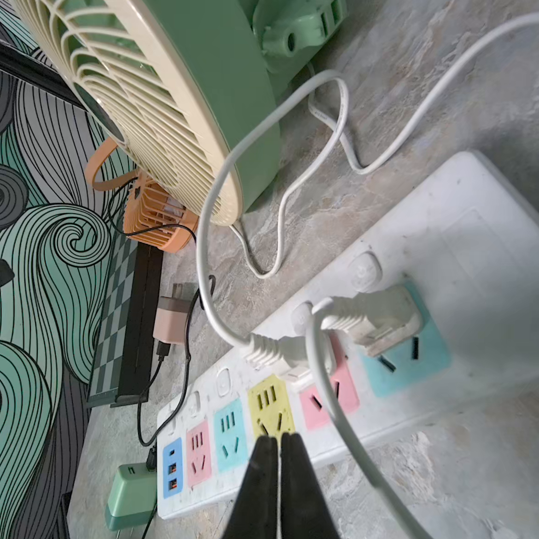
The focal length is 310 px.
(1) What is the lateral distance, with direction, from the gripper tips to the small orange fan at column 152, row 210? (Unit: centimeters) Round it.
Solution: left by 15 cm
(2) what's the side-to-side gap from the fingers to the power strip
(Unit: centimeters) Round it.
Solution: right by 8 cm
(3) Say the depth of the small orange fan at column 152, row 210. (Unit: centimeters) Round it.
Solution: 37 cm
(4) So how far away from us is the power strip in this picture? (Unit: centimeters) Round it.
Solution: 10 cm
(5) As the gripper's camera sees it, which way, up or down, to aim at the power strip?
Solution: up
